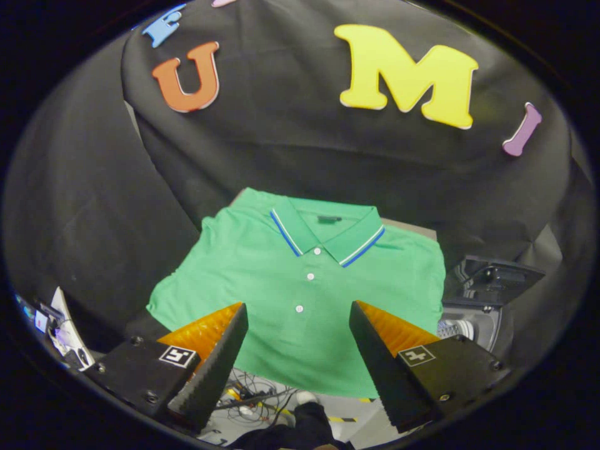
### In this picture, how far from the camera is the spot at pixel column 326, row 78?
15.5 inches

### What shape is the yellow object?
It is shaped like the letter M.

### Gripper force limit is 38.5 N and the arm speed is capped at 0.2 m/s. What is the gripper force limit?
38.5 N

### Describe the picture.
A green polo shirt lies spread out in front of two gripper fingers, with colorful letters on black cloth beyond it.

